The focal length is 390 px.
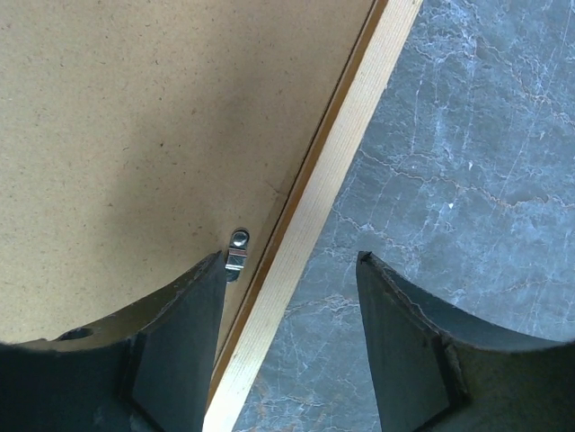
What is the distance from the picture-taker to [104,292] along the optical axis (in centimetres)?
14.2

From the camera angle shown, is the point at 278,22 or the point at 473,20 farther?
the point at 473,20

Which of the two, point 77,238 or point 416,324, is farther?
point 77,238

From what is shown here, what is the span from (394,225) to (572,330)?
0.702ft

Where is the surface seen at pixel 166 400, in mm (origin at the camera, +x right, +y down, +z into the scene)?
(-25, 39, 81)

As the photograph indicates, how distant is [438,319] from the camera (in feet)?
0.269

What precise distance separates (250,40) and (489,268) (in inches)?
7.73

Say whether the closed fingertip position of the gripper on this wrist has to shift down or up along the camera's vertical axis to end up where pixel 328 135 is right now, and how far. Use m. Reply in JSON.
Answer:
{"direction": "up", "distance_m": 0.048}

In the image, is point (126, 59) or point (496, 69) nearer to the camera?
point (126, 59)

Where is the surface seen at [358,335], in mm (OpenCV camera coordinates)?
(39, 64, 209)

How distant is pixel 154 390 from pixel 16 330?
0.090 m

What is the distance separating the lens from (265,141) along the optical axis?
0.151m

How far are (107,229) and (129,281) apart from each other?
2.2 centimetres

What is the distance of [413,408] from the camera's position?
8.0 centimetres

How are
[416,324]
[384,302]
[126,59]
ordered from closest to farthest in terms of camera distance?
[416,324]
[384,302]
[126,59]

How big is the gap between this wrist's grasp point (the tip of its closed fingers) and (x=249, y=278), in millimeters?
23

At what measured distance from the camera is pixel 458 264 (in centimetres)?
22.7

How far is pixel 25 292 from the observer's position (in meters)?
0.132

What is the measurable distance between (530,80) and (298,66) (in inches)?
5.81

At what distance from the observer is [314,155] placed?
0.155 metres

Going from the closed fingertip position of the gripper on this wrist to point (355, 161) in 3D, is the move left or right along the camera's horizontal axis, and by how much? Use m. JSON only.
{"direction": "right", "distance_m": 0.031}

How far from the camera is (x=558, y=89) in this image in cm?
22.4

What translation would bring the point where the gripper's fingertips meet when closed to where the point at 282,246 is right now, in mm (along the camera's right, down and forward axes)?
(-3, -5, 5)

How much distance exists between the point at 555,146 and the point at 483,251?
8.0cm

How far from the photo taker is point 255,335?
0.520 feet

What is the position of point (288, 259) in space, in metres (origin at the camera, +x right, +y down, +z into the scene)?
(0.001, 0.017, 0.156)

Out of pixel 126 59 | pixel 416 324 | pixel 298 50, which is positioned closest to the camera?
pixel 416 324
